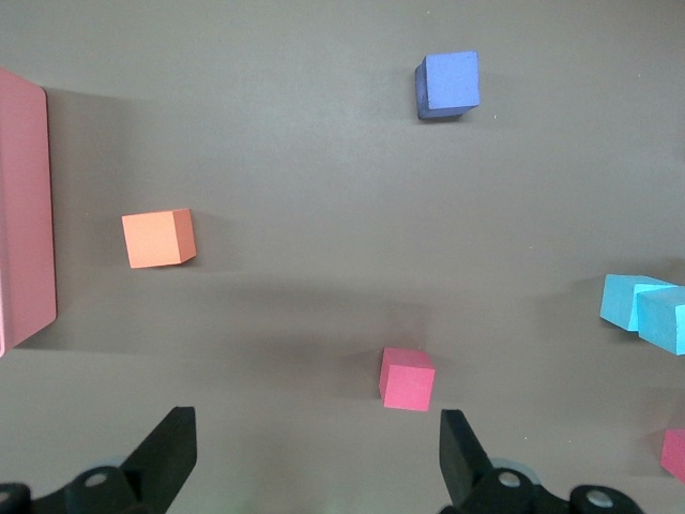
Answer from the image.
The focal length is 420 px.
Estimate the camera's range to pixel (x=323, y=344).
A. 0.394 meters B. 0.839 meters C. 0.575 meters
C.
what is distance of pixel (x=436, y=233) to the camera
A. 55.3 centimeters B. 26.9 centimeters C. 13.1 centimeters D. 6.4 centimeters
A.
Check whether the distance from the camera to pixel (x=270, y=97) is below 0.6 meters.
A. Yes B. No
A.
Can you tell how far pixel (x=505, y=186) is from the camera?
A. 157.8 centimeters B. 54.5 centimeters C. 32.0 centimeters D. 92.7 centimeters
B.
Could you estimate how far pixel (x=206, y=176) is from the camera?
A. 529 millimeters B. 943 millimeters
A.
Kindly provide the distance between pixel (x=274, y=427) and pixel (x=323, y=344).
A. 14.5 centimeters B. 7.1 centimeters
A.
